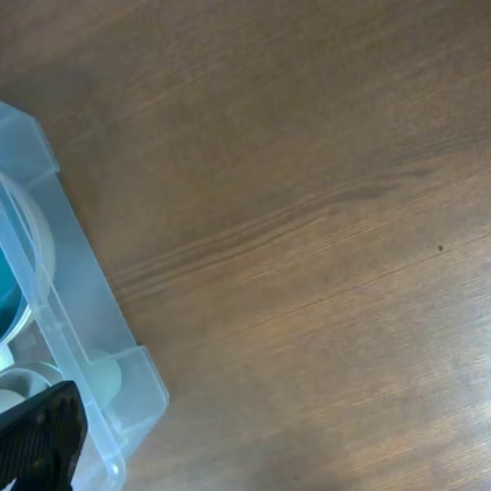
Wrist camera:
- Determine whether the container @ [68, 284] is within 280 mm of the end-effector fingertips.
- nope
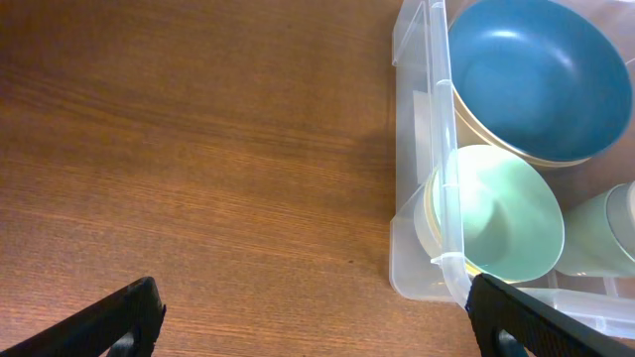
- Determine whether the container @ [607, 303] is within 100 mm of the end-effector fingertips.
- nope
